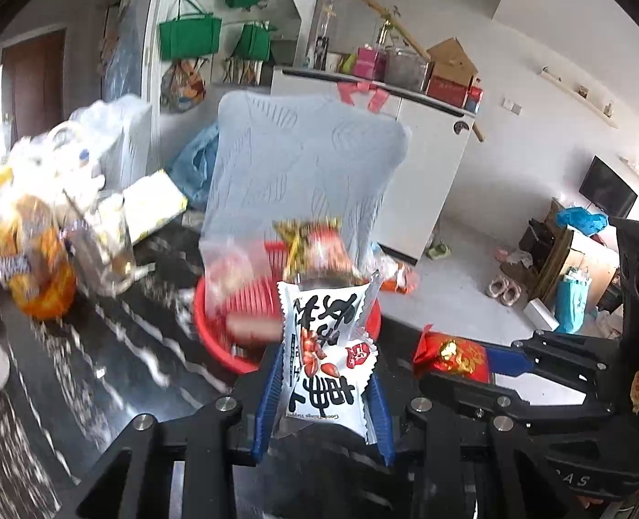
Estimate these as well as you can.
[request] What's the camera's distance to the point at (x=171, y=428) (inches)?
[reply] 2.5
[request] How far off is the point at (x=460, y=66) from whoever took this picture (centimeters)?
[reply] 98.5
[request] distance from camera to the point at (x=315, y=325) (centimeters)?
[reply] 10.4
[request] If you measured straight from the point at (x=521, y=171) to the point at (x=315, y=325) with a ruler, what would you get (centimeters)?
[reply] 267.5
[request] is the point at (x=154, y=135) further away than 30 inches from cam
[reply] yes
